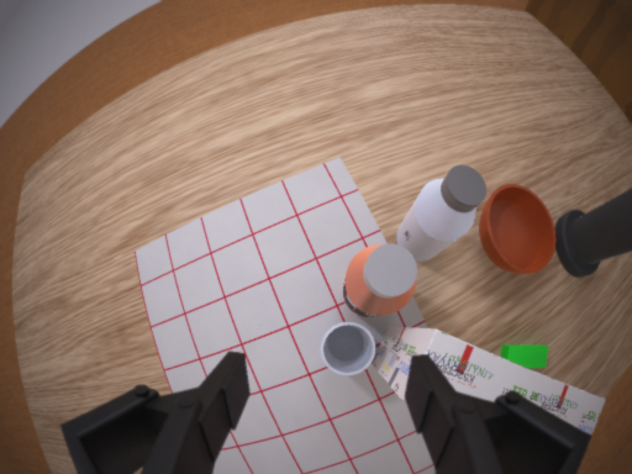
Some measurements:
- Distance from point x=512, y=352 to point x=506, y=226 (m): 0.140
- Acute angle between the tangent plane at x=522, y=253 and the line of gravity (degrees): 90
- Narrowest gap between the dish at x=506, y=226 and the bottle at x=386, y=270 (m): 0.108
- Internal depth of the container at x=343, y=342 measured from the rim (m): 0.051
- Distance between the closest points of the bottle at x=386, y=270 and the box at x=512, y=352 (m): 0.137
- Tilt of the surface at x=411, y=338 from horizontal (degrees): 90
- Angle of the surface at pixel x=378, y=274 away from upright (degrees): 90
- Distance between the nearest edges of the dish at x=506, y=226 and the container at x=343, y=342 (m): 0.152
